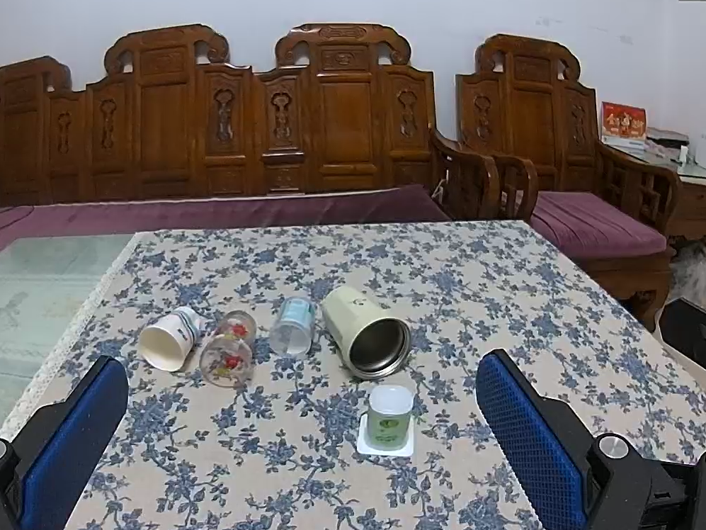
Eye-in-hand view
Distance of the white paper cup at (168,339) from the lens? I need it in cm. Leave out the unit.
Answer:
55.1
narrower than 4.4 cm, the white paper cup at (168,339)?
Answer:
Nope.
